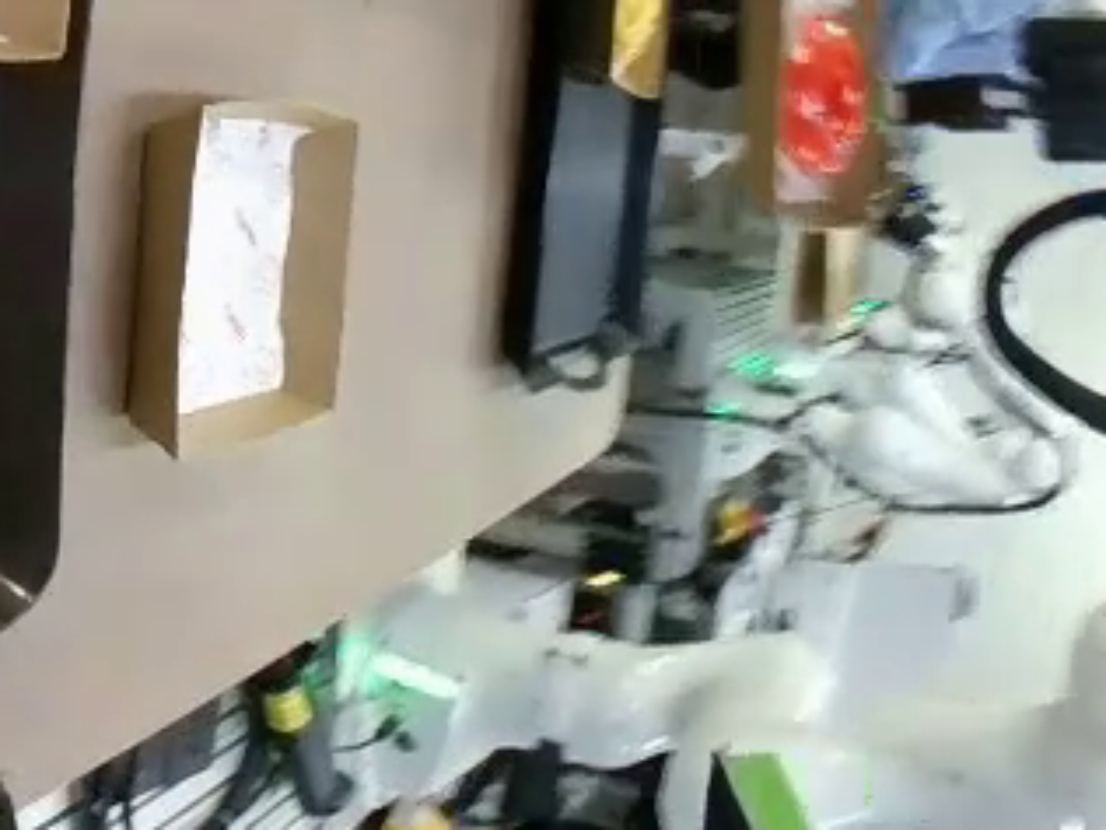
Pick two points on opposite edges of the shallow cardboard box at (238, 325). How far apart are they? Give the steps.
Physical size ≈ 15.1 cm
Endpoints: (231, 446), (253, 103)
Size in the image = sqrt((253 - 231)^2 + (446 - 103)^2) = 344 px
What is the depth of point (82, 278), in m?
0.470
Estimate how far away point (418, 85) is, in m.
0.698
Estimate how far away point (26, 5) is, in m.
0.380
